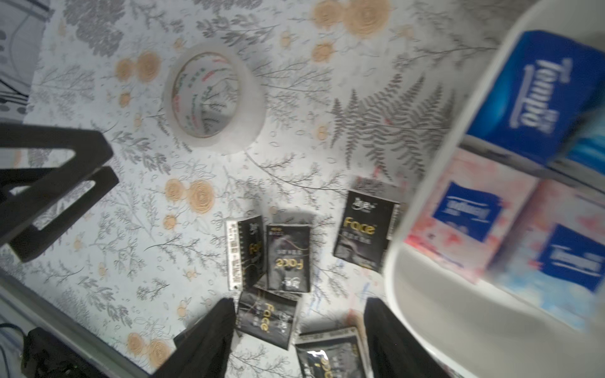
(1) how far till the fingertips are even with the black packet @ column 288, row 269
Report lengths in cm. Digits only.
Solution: 9.3
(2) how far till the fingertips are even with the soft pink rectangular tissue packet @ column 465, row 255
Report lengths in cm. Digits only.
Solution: 4.5
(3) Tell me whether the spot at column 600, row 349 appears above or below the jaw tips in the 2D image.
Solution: below
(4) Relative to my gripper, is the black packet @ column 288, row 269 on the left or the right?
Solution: left
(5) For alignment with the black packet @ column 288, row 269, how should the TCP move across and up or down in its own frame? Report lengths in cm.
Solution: left by 1.2 / down by 7.4
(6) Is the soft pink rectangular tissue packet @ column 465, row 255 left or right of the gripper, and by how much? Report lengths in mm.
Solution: right by 109
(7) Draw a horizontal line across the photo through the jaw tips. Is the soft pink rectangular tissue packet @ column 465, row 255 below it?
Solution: no
